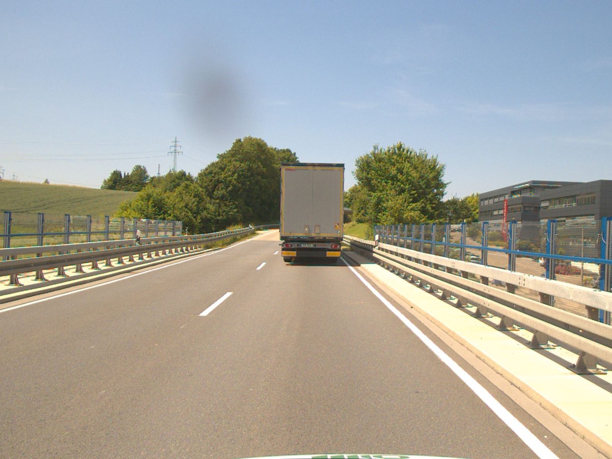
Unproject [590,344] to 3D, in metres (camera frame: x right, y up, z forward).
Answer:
(2.65, -1.02, 5.67)

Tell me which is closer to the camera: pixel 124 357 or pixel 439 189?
pixel 124 357

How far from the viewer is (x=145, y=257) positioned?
25.5 m

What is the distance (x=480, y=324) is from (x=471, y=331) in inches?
24.6

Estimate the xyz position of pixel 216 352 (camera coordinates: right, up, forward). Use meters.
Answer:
(-1.09, -1.43, 7.58)

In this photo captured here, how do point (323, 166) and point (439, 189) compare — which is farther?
point (439, 189)

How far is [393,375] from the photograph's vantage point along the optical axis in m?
6.42

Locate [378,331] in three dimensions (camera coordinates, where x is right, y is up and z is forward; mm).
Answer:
(1067, -1422, 9011)

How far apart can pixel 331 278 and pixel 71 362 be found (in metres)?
12.3

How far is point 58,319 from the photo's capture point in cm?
1001

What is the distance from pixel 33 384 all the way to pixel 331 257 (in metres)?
20.9

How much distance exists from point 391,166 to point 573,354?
164 ft

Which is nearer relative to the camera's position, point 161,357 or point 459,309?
point 161,357

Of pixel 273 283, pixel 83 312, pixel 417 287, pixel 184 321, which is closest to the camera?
pixel 184 321

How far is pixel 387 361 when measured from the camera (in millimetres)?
7064

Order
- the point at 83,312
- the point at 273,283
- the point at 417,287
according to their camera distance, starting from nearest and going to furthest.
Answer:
the point at 83,312
the point at 417,287
the point at 273,283

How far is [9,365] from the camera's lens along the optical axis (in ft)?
22.2

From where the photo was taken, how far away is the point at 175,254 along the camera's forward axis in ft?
97.3

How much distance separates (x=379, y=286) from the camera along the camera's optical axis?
16.3 m

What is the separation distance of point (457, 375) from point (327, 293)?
27.0 feet

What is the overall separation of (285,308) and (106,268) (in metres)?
10.3

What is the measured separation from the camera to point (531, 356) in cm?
686

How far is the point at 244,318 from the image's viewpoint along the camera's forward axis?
33.9ft
